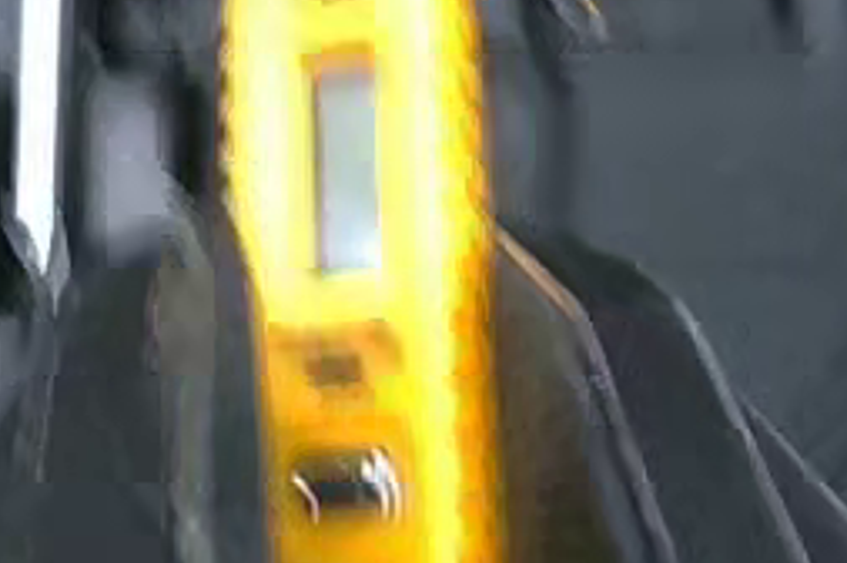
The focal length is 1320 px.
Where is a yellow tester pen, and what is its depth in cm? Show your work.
Pixel: (349, 185)
Opposite edges: (227, 179), (485, 162)
Size in pixels = √((485 - 227)² + (179 - 162)²) = 259 px
True size ≈ 1.8 cm
Depth = focal length · true size / size in pixels = 1320 · 1.8 / 259 = 9.2 cm
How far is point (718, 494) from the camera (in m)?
0.064
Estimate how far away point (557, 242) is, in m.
0.087
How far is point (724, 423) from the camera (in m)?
0.068
